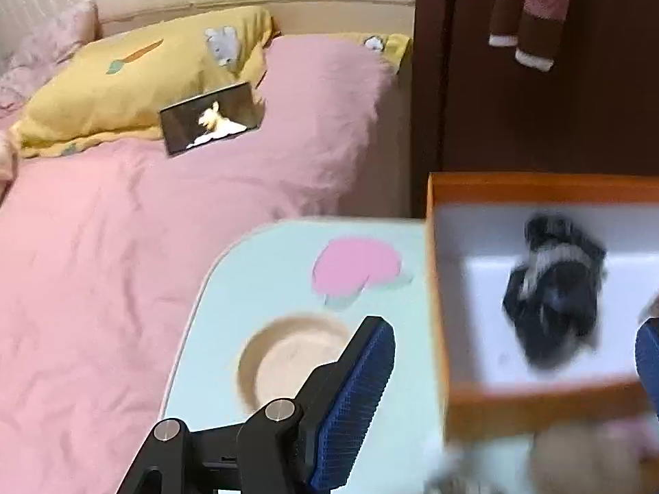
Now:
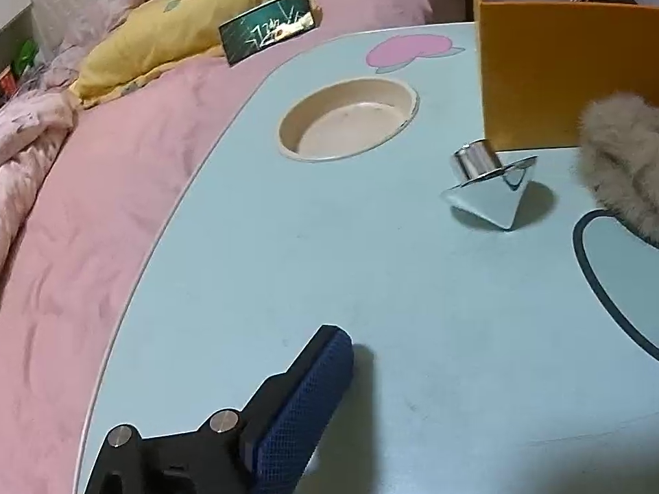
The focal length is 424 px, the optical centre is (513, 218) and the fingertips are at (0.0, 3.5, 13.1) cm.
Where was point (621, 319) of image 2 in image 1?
out of view
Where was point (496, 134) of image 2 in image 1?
[451, 441]
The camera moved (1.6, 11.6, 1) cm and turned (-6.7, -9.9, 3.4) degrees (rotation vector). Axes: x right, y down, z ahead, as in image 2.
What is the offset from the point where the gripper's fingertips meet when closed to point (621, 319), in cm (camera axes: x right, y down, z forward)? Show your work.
Match in image 1: out of view, so can't triangulate
Depth ≈ 12.4 cm
Right of the camera ≈ 3.3 cm
Down from the camera ≈ 3.1 cm
Offset = (right, down, depth) - fingertips = (3.3, 3.1, 12.4) - (0.0, 3.5, 13.1) = (3.3, -0.4, -0.7) cm
Between the fingers? maybe
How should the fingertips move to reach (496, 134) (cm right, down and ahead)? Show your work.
Match in image 1: (451, 441)
Lens distortion: too large to triangulate
Depth ≈ 17.2 cm
Right of the camera = (x - centre x) · depth / focal length = (496 - 513) · 17.2 / 424 = -0.7 cm
Down from the camera = (y - centre y) · depth / focal length = (134 - 218) · 17.2 / 424 = -3.4 cm
Offset = (right, down, depth) - fingertips = (-0.7, -3.4, 17.2) - (0.0, 3.5, 13.1) = (-0.7, -6.9, 4.1) cm
Between the fingers? no
